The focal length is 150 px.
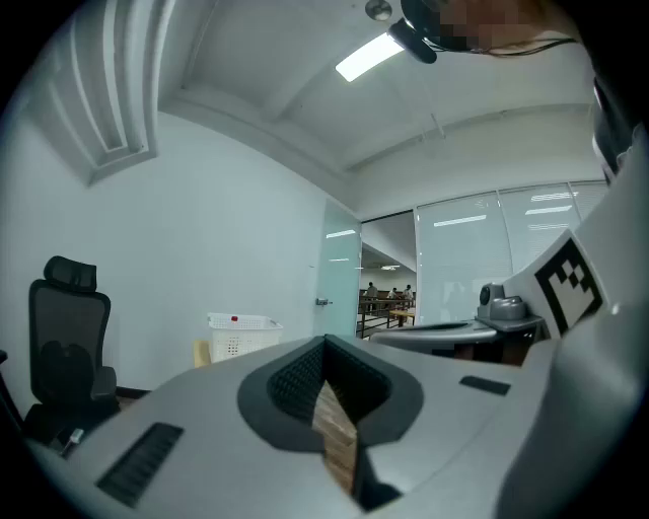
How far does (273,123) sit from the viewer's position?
160.6cm

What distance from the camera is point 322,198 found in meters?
2.032

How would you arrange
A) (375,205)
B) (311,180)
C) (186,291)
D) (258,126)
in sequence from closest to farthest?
(186,291) < (258,126) < (311,180) < (375,205)

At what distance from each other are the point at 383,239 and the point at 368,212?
1.338 meters

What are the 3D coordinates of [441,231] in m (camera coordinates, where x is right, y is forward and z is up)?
(1.493, 1.659, 0.367)

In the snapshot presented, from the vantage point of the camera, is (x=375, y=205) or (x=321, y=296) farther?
(x=375, y=205)

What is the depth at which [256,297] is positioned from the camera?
135.1cm

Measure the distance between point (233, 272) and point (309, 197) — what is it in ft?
4.166

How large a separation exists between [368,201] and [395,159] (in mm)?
894

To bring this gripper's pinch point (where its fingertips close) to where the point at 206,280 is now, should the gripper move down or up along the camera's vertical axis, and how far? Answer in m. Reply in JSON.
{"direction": "down", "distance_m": 0.108}

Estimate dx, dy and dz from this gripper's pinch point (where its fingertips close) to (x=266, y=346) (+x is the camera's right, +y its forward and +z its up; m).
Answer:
(-0.291, 0.554, -0.365)

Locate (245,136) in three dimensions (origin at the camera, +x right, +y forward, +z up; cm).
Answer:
(-91.4, 138.3, 145.1)

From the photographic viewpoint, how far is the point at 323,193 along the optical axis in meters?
2.055

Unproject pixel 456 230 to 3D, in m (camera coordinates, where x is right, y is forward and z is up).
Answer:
(1.631, 1.526, 0.367)

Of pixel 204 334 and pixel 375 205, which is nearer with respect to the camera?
pixel 204 334

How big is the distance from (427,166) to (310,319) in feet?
9.018

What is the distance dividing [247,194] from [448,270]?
7.772 ft

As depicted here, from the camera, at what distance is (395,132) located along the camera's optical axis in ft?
5.792

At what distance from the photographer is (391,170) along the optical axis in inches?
88.97

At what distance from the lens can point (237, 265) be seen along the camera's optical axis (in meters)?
1.252

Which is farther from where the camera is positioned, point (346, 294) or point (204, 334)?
point (346, 294)

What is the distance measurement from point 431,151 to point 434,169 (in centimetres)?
36.9

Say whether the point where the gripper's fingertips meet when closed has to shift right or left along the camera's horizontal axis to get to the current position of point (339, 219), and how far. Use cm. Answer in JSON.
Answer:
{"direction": "right", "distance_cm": 20.5}

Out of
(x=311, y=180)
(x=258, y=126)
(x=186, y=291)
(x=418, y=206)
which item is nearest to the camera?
(x=186, y=291)

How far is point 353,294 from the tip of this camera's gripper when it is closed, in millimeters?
2245

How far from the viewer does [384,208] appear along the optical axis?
2286mm

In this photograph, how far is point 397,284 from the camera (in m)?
4.264
